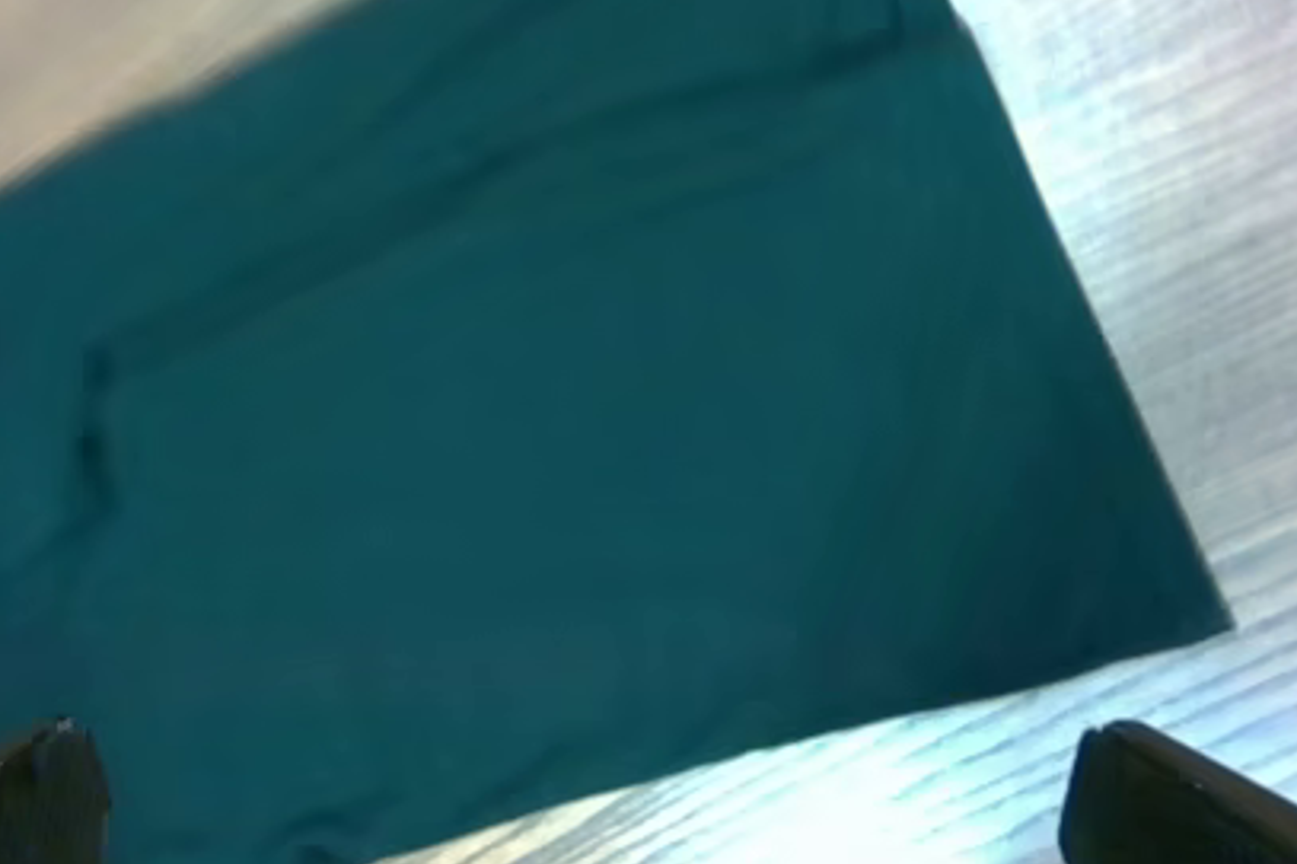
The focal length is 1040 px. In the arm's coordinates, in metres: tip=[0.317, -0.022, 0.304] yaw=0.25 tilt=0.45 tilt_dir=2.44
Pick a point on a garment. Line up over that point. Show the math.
Garment: pixel (482, 441)
Going straight down, the gripper lands at: (809, 432)
Gap right in the image ~ -0.135 m
Gap up in the image ~ -0.009 m
Image right, in the arm's axes = (cos(yaw), sin(yaw)) = (cos(0.25), sin(0.25)) = (0.969, 0.247)
Image up, in the arm's axes = (-sin(yaw), cos(yaw)) = (-0.247, 0.969)
Move = gap right * image right + gap up * image up = -0.135 * (0.969, 0.247) + (-0.009) * (-0.247, 0.969) = (-0.129, -0.042) m
Goal = tip + move = (0.317, -0.022) + (-0.129, -0.042) = (0.188, -0.064) m
Length of the move = sqrt((-0.129)**2 + (-0.042)**2) = 0.136 m
Lined up to begin with (within 0.02 m)? 0.136 >= 0.02, so no
